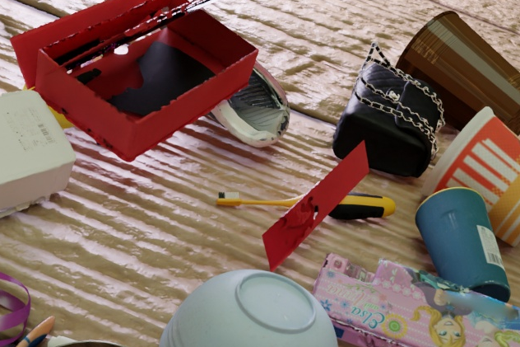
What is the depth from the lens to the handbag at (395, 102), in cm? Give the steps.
Edges: (379, 47), (335, 155)
Real span across the line of sight ≈ 14.3 cm
Span in pixels = √((379 - 335)² + (155 - 47)²) = 117 px
Focal length ≈ 750 px
Distance = focal length × real span / span in pixels = 750 × 14.3 / 117 = 91.7 cm
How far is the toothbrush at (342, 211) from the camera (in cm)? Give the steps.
Edges: (217, 204), (395, 204)
Real span across the line of sight ≈ 19.1 cm
Span in pixels = 395 - 217 = 178 px
Distance = focal length × real span / span in pixels = 750 × 19.1 / 178 = 80.5 cm
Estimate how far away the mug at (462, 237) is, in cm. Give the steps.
Edges: (459, 186), (496, 299)
Real span across the line of sight ≈ 12.2 cm
Span in pixels = √((496 - 459)² + (299 - 186)²) = 119 px
Distance = focal length × real span / span in pixels = 750 × 12.2 / 119 = 76.9 cm
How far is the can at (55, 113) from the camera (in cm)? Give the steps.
Edges: (22, 88), (99, 72)
Real span across the line of sight ≈ 8.7 cm
Span in pixels = √((99 - 22)² + (88 - 72)²) = 79 px
Distance = focal length × real span / span in pixels = 750 × 8.7 / 79 = 82.6 cm
